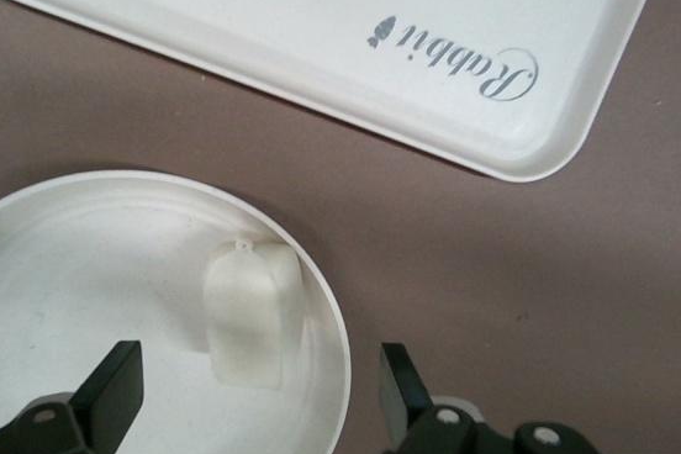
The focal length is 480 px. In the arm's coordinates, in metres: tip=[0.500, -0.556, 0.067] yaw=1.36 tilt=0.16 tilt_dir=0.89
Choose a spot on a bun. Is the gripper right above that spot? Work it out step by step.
Bun: at (253, 312)
Spot straight below the gripper: (253, 333)
Gap right in the image ≈ 0.000 m
Gap up in the image ≈ 0.010 m
Image right, in the arm's axes = (cos(yaw), sin(yaw)) = (cos(1.36), sin(1.36)) = (0.209, 0.978)
Image up, in the arm's axes = (-sin(yaw), cos(yaw)) = (-0.978, 0.209)
Move = gap right × image right + gap up × image up = 0.000 × (0.209, 0.978) + 0.010 × (-0.978, 0.209) = (-0.010, 0.002) m
New position = tip + move = (0.500, -0.556) + (-0.010, 0.002) = (0.490, -0.554) m
Distance to move = √((-0.010)² + 0.002²) = 0.010 m
Lined up (within 0.02 m)? 0.010 < 0.02, so yes
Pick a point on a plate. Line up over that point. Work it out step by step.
Plate: at (40, 302)
Spot straight below the gripper: (253, 333)
Gap right in the image ≈ -0.096 m
Gap up in the image ≈ 0.007 m
Image right, in the arm's axes = (cos(yaw), sin(yaw)) = (cos(1.36), sin(1.36)) = (0.209, 0.978)
Image up, in the arm's axes = (-sin(yaw), cos(yaw)) = (-0.978, 0.209)
Move = gap right × image right + gap up × image up = -0.096 × (0.209, 0.978) + 0.007 × (-0.978, 0.209) = (-0.027, -0.092) m
New position = tip + move = (0.500, -0.556) + (-0.027, -0.092) = (0.473, -0.648) m
Distance to move = √((-0.027)² + (-0.092)²) = 0.096 m
Lined up before the move (within 0.02 m)? 0.096 ≥ 0.02, so no
